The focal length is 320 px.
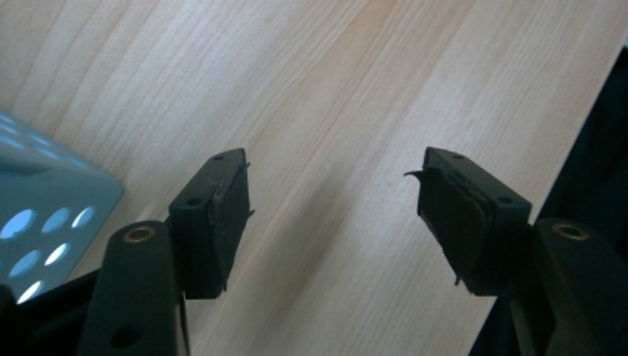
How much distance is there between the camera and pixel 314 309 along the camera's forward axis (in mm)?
142

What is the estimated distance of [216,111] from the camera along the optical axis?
0.145m

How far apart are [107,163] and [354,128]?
111 millimetres

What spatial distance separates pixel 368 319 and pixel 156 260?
0.109m

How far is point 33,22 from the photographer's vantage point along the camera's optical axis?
0.140m

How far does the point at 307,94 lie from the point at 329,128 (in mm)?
19

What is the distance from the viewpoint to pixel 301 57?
5.99 inches

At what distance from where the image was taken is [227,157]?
0.099 metres

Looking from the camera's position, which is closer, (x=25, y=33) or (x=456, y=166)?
(x=456, y=166)

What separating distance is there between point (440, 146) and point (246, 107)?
9.4 centimetres

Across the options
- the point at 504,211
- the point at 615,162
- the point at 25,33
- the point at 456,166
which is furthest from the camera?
the point at 615,162

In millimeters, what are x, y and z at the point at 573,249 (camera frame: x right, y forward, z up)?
(52, 64, -14)

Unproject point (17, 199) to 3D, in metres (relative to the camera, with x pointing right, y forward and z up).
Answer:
(-0.072, 0.077, -0.005)

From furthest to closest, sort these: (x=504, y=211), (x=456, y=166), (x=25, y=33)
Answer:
(x=25, y=33) → (x=456, y=166) → (x=504, y=211)

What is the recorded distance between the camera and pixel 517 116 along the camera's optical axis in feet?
0.534

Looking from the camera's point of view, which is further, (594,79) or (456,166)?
(594,79)

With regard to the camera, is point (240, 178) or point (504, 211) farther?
point (240, 178)

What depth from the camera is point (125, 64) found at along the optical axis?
0.143 m

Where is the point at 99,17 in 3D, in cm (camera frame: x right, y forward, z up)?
(-9.6, 14.3, 7.2)

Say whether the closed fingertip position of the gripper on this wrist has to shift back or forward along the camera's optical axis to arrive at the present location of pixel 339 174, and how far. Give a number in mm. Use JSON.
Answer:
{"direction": "forward", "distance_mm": 42}

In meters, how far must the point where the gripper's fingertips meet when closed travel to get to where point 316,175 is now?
0.040

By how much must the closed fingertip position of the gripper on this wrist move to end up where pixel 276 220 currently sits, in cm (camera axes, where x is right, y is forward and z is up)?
(-2.2, 3.6, -2.3)

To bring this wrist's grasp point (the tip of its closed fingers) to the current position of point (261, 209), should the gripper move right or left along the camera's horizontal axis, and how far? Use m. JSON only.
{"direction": "left", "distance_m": 0.028}

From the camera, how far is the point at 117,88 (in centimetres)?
14.1

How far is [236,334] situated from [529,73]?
19.2 centimetres

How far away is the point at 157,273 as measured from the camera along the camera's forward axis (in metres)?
0.060

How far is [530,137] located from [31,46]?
0.237 m
